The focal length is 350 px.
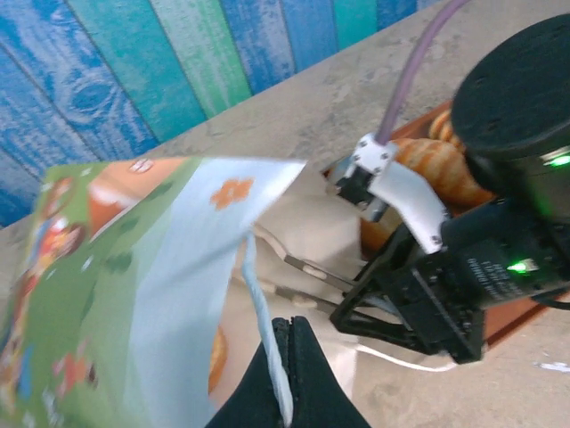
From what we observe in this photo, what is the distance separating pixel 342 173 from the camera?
0.211 metres

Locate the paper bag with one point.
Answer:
(134,268)

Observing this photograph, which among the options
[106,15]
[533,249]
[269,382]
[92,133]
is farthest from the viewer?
[92,133]

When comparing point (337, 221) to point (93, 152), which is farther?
point (93, 152)

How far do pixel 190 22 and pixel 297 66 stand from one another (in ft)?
0.693

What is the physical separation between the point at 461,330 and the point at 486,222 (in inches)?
2.35

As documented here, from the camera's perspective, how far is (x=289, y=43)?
609 mm

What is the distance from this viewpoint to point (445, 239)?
201mm

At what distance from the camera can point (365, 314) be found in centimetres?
26.4

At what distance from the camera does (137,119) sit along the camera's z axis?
0.565m

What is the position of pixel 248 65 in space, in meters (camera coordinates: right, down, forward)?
(-0.067, -0.257, 0.598)

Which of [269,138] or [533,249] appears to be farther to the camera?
[269,138]

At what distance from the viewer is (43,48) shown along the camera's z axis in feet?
1.472

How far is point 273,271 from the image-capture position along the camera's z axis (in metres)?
0.308

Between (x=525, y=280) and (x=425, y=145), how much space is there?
0.847ft

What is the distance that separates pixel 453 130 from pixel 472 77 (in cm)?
2.7

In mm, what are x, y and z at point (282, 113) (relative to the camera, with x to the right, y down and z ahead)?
(-6, -165, 569)

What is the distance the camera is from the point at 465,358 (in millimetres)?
186
